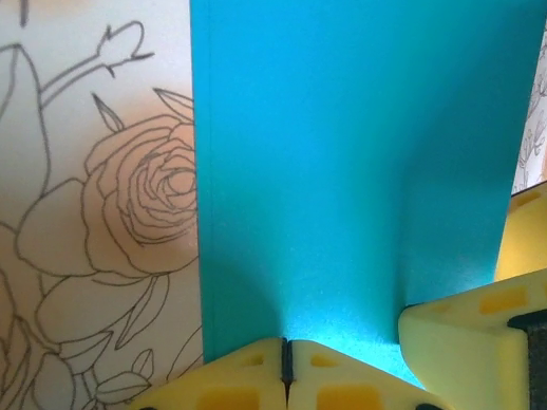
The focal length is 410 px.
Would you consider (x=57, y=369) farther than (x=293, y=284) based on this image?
No

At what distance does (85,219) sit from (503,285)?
8.7cm

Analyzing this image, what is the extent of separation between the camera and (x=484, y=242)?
123 mm

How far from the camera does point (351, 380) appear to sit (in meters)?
0.07

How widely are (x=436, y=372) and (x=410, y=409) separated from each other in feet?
0.12

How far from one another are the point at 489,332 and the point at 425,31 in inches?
2.60

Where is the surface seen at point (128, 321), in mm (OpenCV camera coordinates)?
(-24, 19, 67)

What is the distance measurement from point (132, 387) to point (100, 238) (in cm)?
2.8

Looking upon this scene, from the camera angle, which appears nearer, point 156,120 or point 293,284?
point 156,120

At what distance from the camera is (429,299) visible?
0.380 feet

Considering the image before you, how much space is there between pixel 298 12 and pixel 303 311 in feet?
0.20

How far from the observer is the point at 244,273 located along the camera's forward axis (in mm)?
81

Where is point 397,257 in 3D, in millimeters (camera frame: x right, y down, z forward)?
(32, 13, 105)

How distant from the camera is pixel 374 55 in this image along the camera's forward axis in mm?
87

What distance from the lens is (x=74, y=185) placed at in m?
0.06

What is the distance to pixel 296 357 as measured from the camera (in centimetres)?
8.0

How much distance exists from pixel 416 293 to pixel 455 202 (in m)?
0.03

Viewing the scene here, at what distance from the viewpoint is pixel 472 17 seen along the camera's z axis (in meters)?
0.10

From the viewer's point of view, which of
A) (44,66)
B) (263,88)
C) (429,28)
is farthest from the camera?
(429,28)

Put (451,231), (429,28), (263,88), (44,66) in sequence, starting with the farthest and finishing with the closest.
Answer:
(451,231) → (429,28) → (263,88) → (44,66)

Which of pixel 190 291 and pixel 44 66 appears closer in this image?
pixel 44 66

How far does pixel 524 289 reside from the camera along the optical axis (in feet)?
0.28

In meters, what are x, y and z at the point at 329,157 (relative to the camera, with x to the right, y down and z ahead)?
(0.012, -0.010, 0.087)
